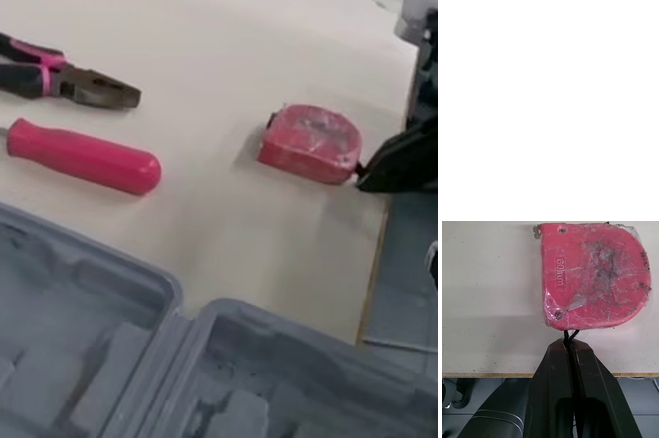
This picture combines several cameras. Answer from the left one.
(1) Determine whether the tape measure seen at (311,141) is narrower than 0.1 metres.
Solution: Yes
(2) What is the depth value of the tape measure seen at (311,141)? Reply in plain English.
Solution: Estimated at 0.405 metres.
